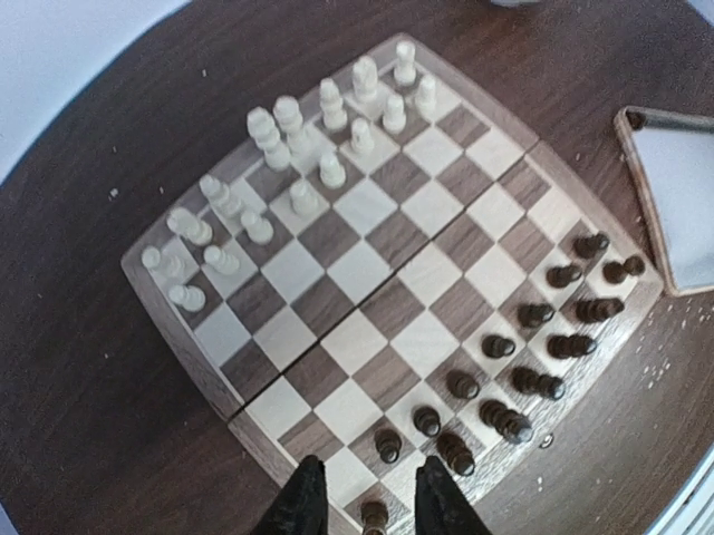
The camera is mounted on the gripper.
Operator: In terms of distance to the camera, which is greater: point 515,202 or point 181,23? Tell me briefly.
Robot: That's point 181,23.
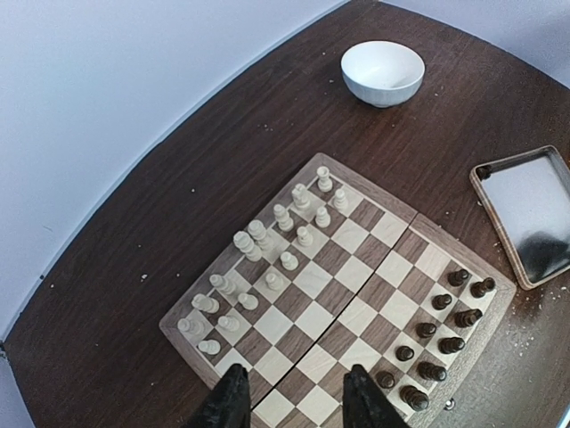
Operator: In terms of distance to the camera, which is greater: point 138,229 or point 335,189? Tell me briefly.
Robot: That's point 138,229.
